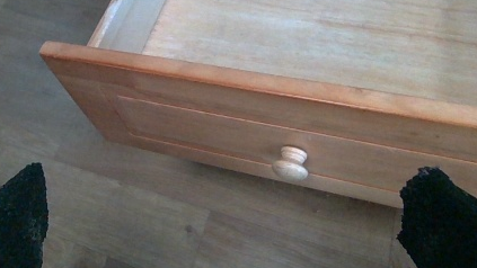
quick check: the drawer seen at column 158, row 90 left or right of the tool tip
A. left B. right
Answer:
A
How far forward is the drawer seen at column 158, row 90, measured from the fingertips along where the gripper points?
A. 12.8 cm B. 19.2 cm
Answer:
B
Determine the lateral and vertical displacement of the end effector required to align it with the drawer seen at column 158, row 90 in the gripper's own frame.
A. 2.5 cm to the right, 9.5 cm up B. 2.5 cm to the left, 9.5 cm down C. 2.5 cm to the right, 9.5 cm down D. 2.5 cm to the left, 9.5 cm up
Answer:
B
